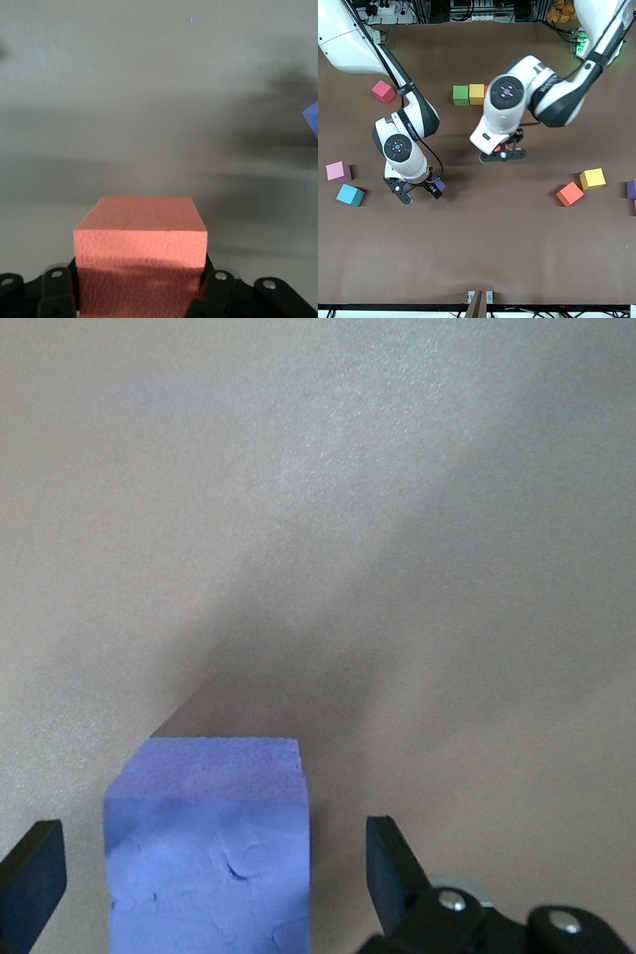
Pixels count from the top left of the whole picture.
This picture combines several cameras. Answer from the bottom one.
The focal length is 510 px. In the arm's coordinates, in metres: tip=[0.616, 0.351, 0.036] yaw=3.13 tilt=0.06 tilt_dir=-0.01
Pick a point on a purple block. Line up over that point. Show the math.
Purple block: at (207, 856)
Spot straight below the gripper: (216, 824)
Gap right in the picture ≈ -0.002 m
Gap up in the picture ≈ -0.003 m
Picture right, in the arm's axes = (cos(yaw), sin(yaw)) = (cos(3.13), sin(3.13)) = (-1.000, 0.012)
Picture up, in the arm's axes = (-sin(yaw), cos(yaw)) = (-0.012, -1.000)
Move = gap right × picture right + gap up × picture up = -0.002 × (-1.000, 0.012) + (-0.003) × (-0.012, -1.000) = (0.002, 0.003) m
New position = tip + move = (0.616, 0.351) + (0.002, 0.003) = (0.618, 0.354) m
Distance to move = √(0.002² + 0.003²) = 0.004 m
Lined up to begin with (within 0.02 m)? 0.004 < 0.02, so yes
